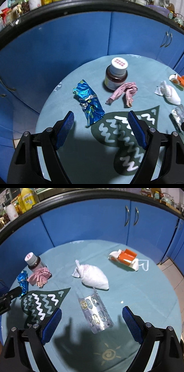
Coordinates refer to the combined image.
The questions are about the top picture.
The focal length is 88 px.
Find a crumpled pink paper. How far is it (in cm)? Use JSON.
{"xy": [130, 91], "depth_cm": 17.5}
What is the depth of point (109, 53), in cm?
27.6
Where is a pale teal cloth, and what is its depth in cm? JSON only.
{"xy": [78, 163], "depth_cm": 11.3}
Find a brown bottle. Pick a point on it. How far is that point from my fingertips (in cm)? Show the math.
Where the fingertips would meet: pixel (100, 113), depth ≈ 13.1 cm
Brown bottle: pixel (115, 76), depth ≈ 15.5 cm
Ahead = object depth - fingertip depth = 15.5 - 13.1 = 2.4 cm
Right of the fingertips ≈ 2.8 cm
Down from the fingertips ≈ -6.0 cm
Total distance = sqrt(ahead^2 + right^2 + down^2) = sqrt(2.4^2 + 2.8^2 + (-6.0)^2) = 7.0 cm
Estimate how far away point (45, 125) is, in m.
0.147
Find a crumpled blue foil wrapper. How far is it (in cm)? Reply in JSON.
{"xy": [88, 103], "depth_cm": 15.3}
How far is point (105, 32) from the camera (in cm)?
20.0
